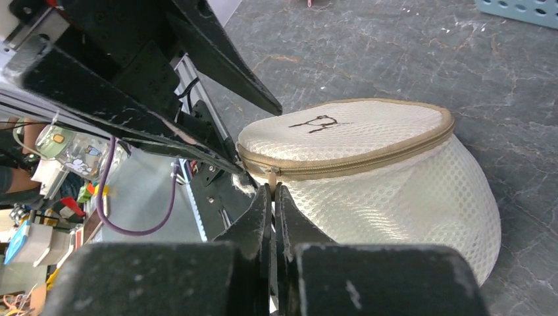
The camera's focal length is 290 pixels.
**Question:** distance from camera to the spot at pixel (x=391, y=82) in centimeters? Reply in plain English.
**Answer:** It's 31.8 cm away.

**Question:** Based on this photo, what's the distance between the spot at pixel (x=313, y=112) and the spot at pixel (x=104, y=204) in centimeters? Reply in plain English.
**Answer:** It comes to 74.2 cm.

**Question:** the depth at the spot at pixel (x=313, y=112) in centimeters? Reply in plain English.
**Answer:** Roughly 23.3 cm.

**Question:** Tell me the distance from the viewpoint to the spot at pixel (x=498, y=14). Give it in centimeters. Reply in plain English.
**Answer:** The spot at pixel (x=498, y=14) sits about 26.0 cm away.

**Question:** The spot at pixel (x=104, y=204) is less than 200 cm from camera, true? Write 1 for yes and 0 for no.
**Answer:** 1

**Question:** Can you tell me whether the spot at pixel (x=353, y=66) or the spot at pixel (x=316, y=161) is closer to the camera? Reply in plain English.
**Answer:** That would be the spot at pixel (x=316, y=161).

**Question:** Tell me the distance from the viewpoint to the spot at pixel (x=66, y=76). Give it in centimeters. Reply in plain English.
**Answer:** Roughly 12.1 cm from the viewpoint.

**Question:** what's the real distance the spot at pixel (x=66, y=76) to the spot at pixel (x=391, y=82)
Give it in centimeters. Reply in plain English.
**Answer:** Around 29.8 cm, point to point.

